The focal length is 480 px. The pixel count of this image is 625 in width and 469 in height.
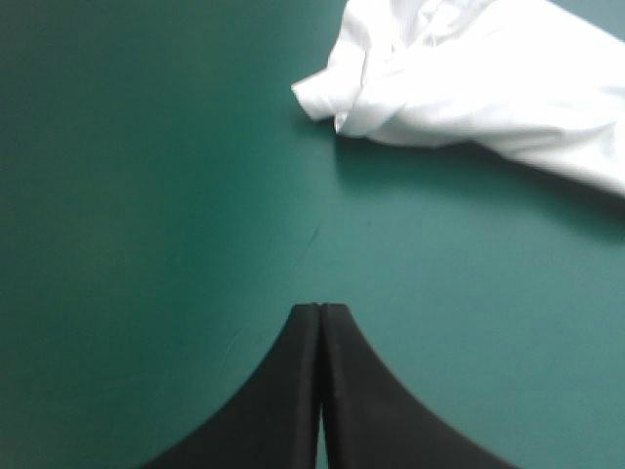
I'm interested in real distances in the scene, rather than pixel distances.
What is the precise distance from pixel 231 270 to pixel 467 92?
216mm

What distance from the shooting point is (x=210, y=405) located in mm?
258

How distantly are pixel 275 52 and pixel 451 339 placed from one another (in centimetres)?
30.6

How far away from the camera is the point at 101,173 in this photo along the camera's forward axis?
0.364 m

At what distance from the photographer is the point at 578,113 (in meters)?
0.356

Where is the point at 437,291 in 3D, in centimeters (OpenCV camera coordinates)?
(7.7, 4.9, 29.7)

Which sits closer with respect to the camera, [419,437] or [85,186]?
[419,437]

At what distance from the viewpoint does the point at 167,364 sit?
0.272 meters

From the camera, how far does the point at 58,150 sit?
1.244 ft

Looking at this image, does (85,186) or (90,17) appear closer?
(85,186)

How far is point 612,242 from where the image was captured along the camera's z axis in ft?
1.038

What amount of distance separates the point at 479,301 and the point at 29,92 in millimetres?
402

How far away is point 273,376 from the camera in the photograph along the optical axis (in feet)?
0.277

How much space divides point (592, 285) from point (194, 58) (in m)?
0.370

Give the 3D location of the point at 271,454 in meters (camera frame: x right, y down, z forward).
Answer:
(-0.005, 0.031, 0.061)

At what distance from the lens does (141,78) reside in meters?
0.434

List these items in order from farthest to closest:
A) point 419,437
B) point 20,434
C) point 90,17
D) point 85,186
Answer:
point 90,17, point 85,186, point 20,434, point 419,437

